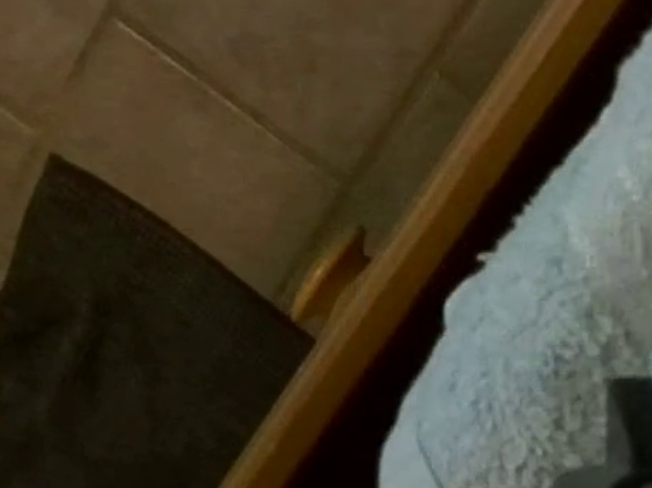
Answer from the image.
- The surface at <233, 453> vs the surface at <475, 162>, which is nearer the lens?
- Pretty sure it's the surface at <475, 162>.
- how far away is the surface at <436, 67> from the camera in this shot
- Roughly 3.5 ft from the viewpoint.
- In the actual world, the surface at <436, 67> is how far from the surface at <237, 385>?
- About 1.4 ft apart.
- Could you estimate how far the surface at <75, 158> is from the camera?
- The surface at <75, 158> sits about 4.0 ft away.
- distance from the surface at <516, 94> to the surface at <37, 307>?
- Around 3.5 ft, point to point.
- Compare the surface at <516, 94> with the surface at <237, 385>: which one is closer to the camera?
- The surface at <516, 94> is closer to the camera.
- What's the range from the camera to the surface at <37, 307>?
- Roughly 4.2 ft.
